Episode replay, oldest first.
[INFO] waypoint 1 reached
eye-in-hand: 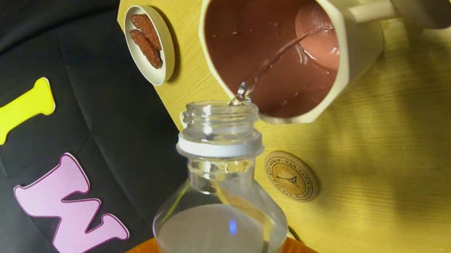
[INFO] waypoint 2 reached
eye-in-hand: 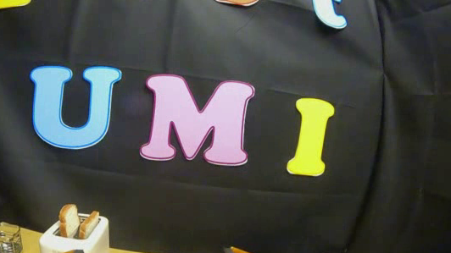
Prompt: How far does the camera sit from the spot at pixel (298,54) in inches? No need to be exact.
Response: 40

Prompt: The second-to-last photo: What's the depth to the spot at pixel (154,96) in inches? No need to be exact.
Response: 26

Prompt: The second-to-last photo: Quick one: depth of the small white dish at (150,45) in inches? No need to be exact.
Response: 15

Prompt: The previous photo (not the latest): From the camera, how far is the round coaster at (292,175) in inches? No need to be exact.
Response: 12

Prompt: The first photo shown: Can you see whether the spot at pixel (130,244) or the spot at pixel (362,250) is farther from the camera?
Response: spot at pixel (130,244)

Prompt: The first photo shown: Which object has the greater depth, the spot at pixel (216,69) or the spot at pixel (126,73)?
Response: spot at pixel (126,73)

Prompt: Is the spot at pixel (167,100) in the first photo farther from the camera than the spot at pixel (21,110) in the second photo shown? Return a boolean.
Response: false

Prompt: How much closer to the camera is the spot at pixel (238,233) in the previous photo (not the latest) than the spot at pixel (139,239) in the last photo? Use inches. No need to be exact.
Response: 29

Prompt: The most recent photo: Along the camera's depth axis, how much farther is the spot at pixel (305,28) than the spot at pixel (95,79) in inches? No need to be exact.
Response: 9

